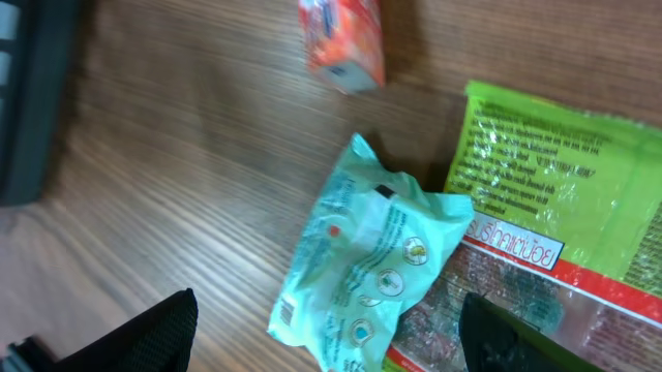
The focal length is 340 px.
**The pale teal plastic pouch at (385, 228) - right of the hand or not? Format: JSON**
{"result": true}

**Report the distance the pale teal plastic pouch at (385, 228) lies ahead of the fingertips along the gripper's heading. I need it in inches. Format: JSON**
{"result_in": 2.4}

